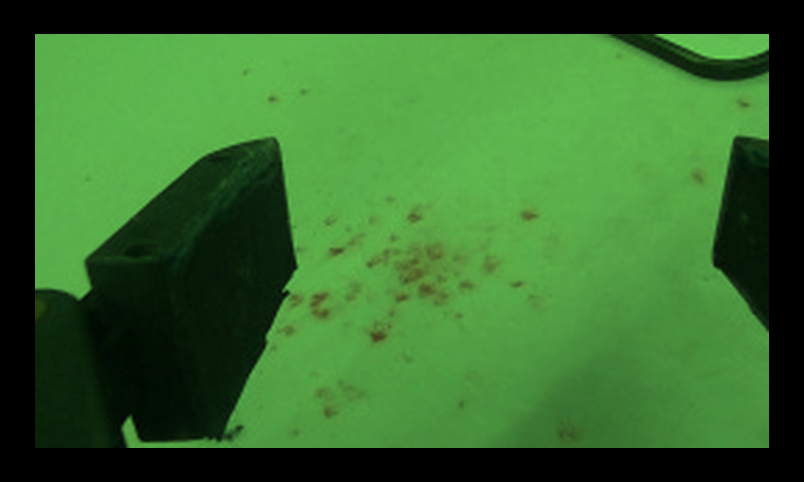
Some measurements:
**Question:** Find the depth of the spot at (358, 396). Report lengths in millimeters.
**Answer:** 149

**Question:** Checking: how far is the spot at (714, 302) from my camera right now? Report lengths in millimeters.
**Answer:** 132

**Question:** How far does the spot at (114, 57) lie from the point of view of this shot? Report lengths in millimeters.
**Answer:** 273

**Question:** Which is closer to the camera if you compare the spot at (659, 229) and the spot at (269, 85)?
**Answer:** spot at (659, 229)

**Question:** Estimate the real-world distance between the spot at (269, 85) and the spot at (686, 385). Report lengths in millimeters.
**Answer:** 174

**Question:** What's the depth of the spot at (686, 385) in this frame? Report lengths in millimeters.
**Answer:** 125

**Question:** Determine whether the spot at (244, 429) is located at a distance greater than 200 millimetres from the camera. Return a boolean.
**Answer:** False

